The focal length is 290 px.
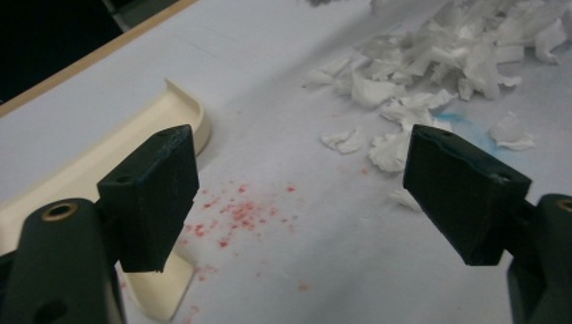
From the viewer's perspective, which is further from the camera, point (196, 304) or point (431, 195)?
point (196, 304)

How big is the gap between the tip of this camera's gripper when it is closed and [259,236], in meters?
0.08

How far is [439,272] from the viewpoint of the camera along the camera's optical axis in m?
0.13

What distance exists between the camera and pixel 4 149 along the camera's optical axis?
0.29 m

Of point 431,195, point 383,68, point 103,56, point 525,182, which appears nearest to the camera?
point 525,182

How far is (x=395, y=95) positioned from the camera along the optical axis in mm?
207

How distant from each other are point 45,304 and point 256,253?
11.8cm

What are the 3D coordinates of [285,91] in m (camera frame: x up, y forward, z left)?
(0.058, 0.240, 0.001)

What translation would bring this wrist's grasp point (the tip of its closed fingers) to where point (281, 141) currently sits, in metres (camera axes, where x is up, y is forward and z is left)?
(0.010, 0.099, 0.008)

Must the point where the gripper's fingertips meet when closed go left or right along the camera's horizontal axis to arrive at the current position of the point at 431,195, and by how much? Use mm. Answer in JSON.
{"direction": "right", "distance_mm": 43}

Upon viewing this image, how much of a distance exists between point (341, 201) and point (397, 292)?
2.11 inches

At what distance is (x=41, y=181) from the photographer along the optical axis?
0.777 feet

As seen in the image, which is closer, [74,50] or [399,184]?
[399,184]

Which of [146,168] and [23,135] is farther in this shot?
[23,135]

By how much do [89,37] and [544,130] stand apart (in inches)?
69.41

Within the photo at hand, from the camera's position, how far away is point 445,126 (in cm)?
18.1

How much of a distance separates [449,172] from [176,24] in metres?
0.39

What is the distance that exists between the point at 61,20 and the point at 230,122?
62.67 inches

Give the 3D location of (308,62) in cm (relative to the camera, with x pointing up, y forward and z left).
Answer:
(8.7, 25.7, -1.9)

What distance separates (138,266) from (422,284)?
11.8 centimetres

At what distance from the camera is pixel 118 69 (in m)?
0.34

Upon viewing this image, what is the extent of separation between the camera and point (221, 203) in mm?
186

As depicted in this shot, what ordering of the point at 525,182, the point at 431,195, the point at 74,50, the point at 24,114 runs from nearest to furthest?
the point at 525,182 < the point at 431,195 < the point at 24,114 < the point at 74,50

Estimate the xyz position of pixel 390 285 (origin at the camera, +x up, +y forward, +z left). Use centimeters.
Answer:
(-5.7, 13.5, -4.8)

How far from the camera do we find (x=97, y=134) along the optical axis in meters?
0.27

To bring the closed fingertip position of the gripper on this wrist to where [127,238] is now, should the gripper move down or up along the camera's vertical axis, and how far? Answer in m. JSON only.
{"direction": "down", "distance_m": 0.024}

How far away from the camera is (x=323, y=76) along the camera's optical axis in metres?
0.24
